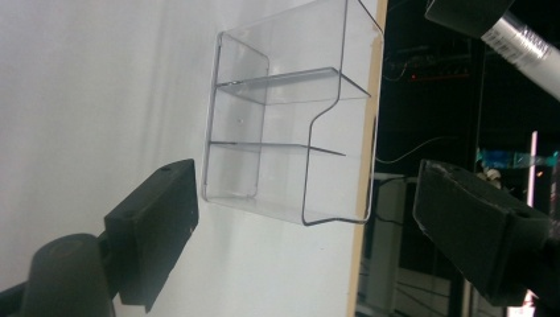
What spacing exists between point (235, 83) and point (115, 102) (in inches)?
2.94

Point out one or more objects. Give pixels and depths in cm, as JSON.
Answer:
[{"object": "organizer", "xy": [284, 124], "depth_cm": 16.5}]

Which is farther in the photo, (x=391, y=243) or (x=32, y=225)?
(x=391, y=243)

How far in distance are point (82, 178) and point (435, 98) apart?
5.531 ft

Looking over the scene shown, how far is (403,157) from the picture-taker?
5.208 ft

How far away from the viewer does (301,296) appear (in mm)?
318

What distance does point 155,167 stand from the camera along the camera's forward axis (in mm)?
177

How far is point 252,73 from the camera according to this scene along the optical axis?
187mm

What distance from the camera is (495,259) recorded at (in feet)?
0.198

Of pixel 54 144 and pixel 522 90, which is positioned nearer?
pixel 54 144

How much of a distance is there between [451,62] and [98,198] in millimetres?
1743

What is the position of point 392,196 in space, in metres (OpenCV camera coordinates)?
(0.626, 0.210, 1.581)

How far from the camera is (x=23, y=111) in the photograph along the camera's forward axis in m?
0.127

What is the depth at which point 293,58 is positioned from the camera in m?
0.165

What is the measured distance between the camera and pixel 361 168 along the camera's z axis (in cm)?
19.4

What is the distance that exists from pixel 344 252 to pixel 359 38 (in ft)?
0.969

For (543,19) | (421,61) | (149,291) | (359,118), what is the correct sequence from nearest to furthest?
(149,291)
(359,118)
(543,19)
(421,61)

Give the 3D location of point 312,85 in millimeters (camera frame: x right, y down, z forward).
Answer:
(18, -39, 155)
